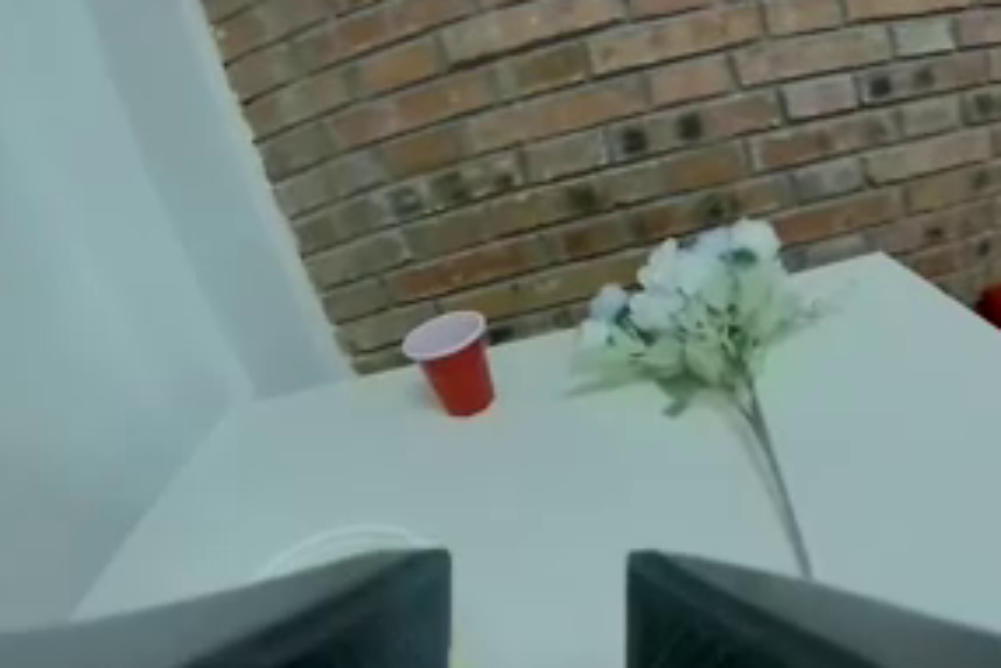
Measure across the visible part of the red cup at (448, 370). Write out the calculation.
Physical size ≈ 8.7 cm
Endpoints: (442, 317), (453, 414)
Size in the image = sqrt((453 - 442)^2 + (414 - 317)^2) = 98 px
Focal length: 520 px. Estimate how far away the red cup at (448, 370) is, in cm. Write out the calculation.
Depth = focal length * physical size / size in the image = 520 * 8.7 / 98 = 46.2 cm
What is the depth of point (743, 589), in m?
0.081
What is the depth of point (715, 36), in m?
0.629
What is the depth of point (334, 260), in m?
0.744
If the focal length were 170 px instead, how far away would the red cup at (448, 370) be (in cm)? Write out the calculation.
Depth = focal length * physical size / size in the image = 170 * 8.7 / 98 = 15.1 cm
